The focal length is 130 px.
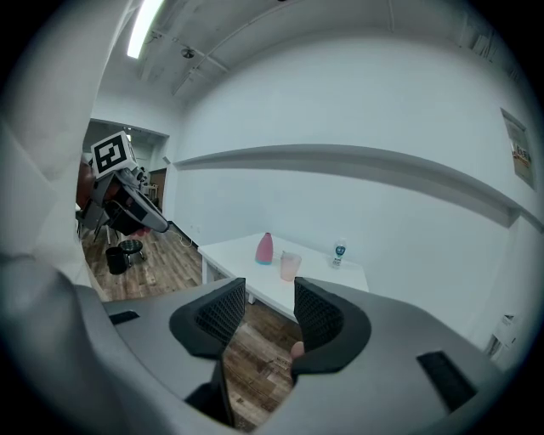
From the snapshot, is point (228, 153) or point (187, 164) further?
point (187, 164)

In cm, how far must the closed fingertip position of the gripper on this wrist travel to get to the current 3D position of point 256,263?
50.7

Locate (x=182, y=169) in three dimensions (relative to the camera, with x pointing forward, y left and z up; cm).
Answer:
(262.0, 204.7, 109.5)

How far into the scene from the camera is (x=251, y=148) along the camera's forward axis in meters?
1.155

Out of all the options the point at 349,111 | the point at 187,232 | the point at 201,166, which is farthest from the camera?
the point at 187,232

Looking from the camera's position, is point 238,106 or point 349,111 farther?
point 238,106

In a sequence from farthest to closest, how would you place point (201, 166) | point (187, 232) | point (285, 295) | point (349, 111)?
1. point (187, 232)
2. point (201, 166)
3. point (349, 111)
4. point (285, 295)

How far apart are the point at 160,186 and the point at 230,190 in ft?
13.021

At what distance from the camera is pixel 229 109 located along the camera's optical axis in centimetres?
136.1

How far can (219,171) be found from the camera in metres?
1.676

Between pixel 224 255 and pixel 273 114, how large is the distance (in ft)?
3.920

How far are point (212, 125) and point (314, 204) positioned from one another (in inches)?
72.50

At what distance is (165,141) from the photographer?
2.739 meters

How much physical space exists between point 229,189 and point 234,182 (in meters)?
0.127

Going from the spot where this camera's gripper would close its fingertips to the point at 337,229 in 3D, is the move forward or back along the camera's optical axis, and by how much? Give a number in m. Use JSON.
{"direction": "forward", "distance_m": 0.757}

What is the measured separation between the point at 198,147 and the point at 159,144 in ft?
10.313

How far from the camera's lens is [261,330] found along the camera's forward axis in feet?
2.927

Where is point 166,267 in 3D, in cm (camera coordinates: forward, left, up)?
(140.9, 139.5, -70.2)

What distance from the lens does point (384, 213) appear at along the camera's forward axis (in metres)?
0.678

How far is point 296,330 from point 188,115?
4.278 meters

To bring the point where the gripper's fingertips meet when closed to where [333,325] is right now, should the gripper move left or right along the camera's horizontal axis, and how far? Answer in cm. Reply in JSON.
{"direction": "right", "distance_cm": 4.5}

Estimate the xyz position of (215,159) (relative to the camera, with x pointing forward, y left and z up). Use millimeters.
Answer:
(1754, 797, 844)

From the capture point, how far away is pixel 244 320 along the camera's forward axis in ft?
3.158

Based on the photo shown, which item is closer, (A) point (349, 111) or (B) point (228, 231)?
(A) point (349, 111)

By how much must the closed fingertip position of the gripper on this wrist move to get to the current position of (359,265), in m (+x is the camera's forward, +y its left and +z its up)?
(0.591, -0.593, -0.268)

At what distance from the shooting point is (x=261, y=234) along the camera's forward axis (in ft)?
3.443

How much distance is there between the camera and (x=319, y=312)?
7.3 centimetres
